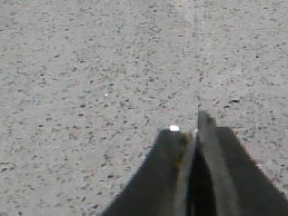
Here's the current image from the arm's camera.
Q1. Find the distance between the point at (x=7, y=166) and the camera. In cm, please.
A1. 23.4

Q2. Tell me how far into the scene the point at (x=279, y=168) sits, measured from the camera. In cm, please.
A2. 21.6

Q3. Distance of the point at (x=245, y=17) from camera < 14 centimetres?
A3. No.

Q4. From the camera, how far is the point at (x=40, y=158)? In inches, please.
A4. 9.3

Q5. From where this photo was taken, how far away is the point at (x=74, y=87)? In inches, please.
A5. 11.0

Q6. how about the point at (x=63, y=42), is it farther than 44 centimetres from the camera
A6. No.

